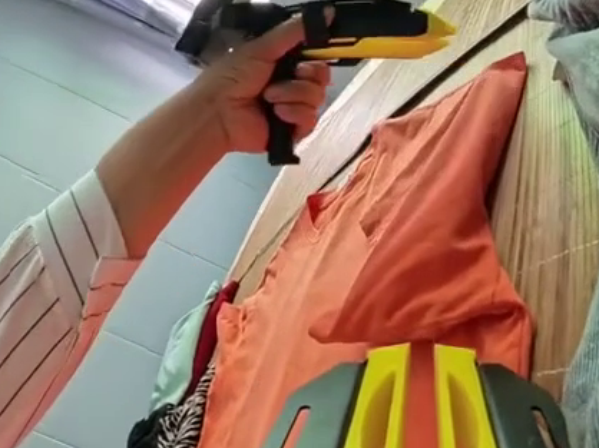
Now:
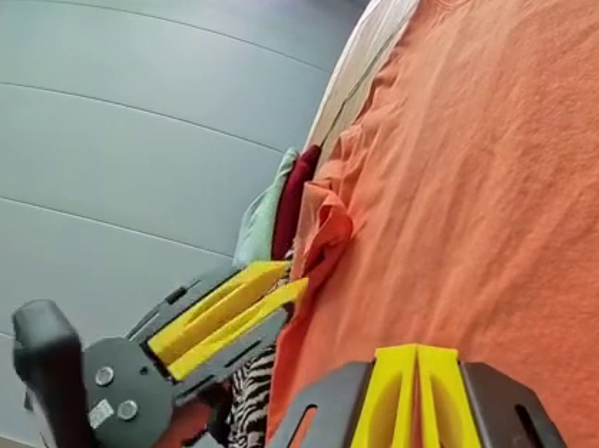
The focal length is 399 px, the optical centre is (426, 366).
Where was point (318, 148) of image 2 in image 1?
[237, 283]
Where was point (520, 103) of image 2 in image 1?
[305, 342]
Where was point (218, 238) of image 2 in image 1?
[152, 339]
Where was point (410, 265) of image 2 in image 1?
[260, 410]
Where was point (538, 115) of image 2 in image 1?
[306, 353]
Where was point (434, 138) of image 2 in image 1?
[281, 340]
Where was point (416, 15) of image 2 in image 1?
[299, 227]
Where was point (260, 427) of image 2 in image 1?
out of view
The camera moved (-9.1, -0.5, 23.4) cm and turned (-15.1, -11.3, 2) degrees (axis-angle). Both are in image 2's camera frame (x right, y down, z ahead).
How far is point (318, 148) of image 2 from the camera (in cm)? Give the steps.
Same point in image 1: (237, 283)
Lens distortion: too large to triangulate
Estimated depth ~ 79.6 cm
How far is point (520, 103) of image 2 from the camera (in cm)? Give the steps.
Same point in image 1: (305, 342)
Lens distortion: too large to triangulate
Estimated depth ~ 15.8 cm
